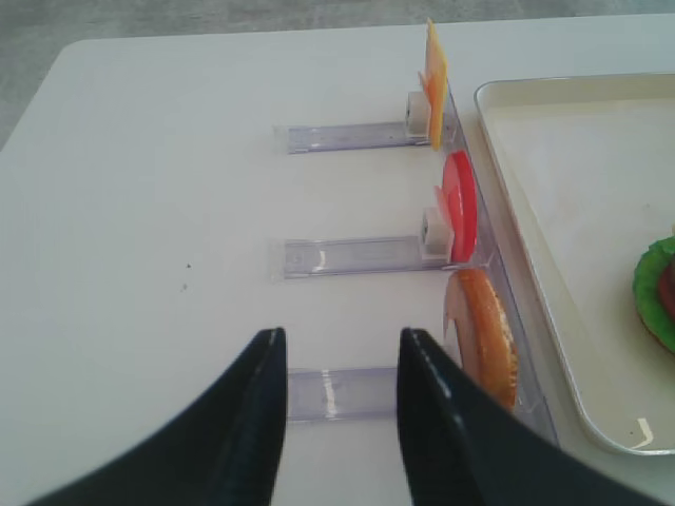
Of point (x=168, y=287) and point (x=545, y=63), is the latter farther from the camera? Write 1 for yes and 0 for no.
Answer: 1
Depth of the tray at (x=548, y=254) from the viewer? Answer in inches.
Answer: approx. 16.1 inches
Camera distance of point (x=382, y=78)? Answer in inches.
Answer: approx. 22.6 inches
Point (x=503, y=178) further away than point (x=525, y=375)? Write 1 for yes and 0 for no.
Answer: 1
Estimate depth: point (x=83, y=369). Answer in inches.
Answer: approx. 14.3 inches
